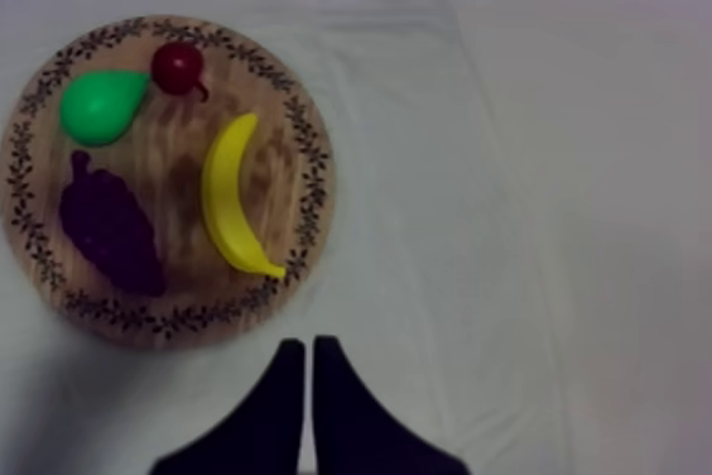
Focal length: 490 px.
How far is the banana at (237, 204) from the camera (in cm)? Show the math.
Real size: about 12.1 cm
Edge pixels: (223, 129), (250, 272)
Size in pixels = sqrt((250 - 223)^2 + (272 - 129)^2) = 146 px
Depth = focal length * real size / size in pixels = 490 * 12.1 / 146 = 40.6 cm
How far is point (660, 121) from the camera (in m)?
0.409
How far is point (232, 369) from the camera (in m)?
0.408
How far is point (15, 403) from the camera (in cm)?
32.8
